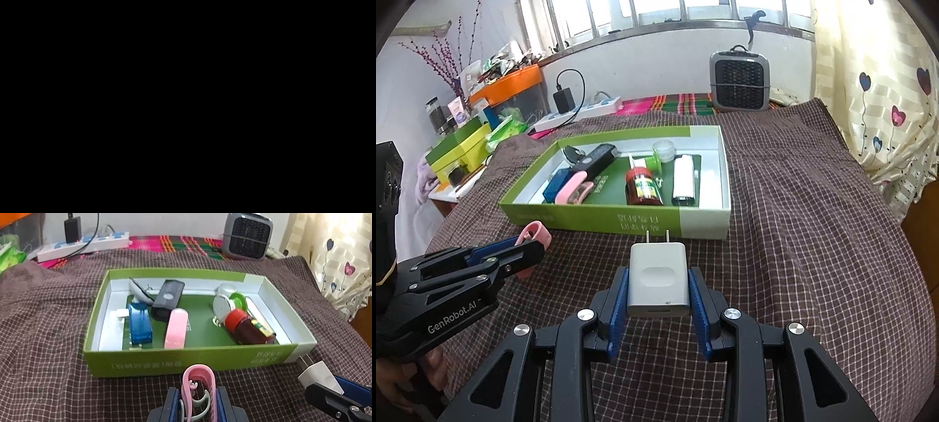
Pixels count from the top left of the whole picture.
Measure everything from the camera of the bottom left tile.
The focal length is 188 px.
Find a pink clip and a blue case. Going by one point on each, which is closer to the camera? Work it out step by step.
Pink clip: at (199, 370), depth: about 12.3 cm
Blue case: at (140, 327), depth: about 18.1 cm
Depths: 12.3 < 18.1
Closer to the camera: pink clip
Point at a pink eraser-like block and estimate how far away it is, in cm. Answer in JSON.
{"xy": [177, 332], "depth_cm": 17.5}
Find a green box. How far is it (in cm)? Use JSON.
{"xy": [184, 362], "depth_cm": 15.6}
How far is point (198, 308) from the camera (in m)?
0.24
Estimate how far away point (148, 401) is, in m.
0.15
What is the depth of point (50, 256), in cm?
32.7
